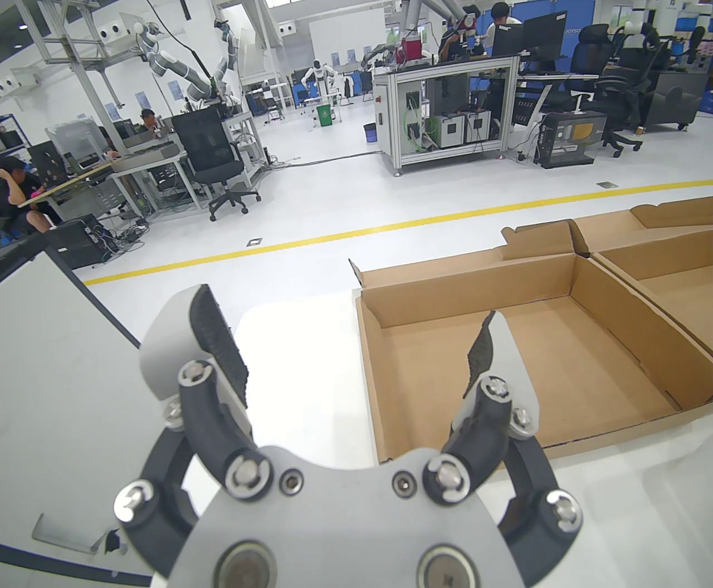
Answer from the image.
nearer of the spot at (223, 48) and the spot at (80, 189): The spot at (80, 189)
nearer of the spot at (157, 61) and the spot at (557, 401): The spot at (557, 401)
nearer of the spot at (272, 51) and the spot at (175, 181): The spot at (175, 181)
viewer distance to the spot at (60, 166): 2.54 m
